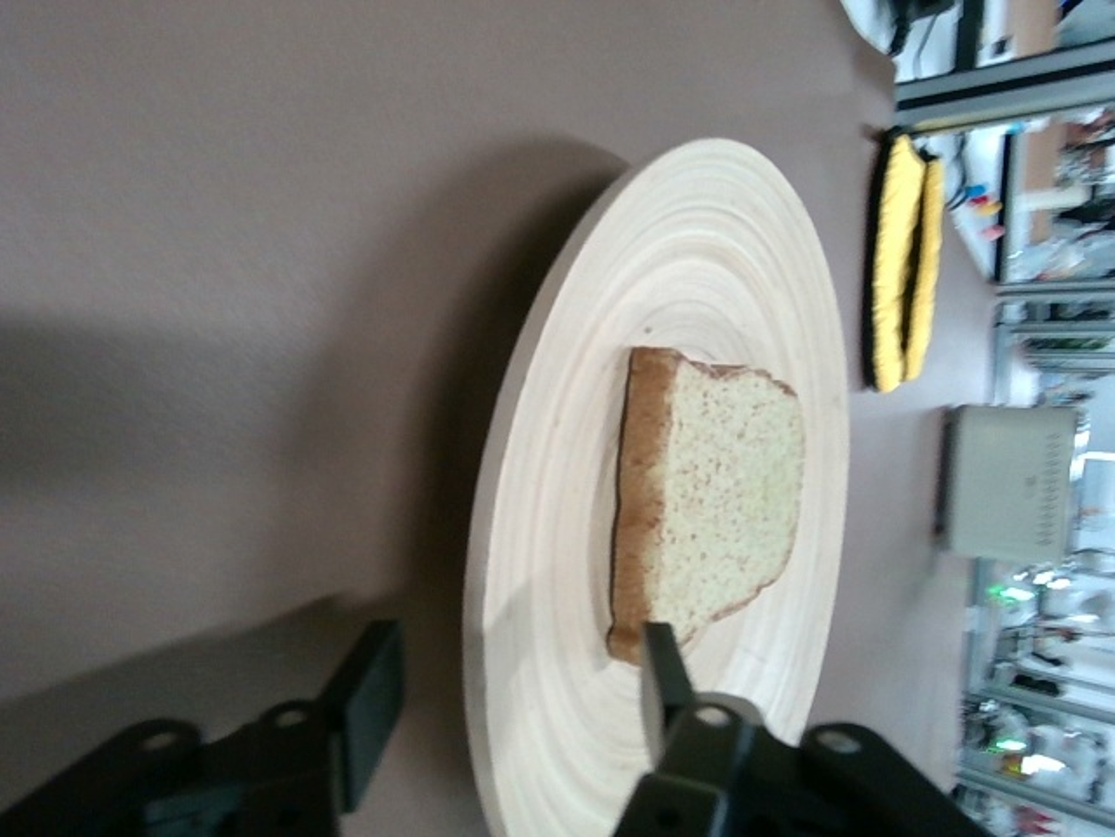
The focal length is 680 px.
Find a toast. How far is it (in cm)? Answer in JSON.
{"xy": [713, 508], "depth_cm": 28.1}
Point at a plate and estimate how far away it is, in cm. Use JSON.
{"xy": [697, 262], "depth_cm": 26.9}
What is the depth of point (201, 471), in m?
0.14
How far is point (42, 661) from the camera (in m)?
0.12
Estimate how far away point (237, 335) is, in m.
0.15
